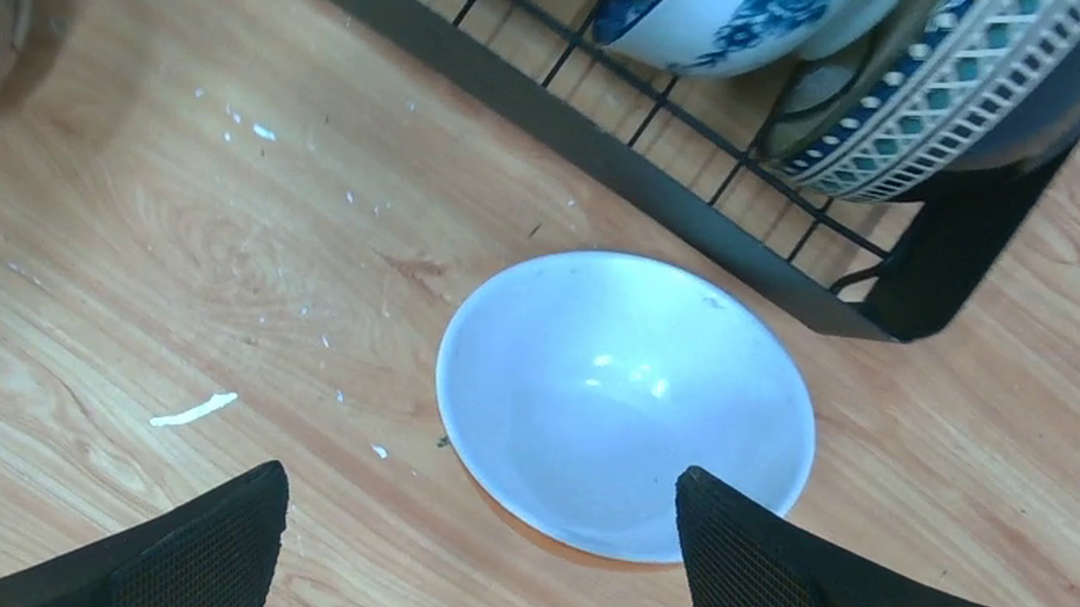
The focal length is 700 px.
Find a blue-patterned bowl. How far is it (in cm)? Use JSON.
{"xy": [694, 36], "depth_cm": 18.0}
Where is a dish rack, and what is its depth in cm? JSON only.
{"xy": [871, 270], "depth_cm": 25.7}
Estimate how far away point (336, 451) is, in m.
0.272
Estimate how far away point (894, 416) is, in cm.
28.5
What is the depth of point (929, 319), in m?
0.217
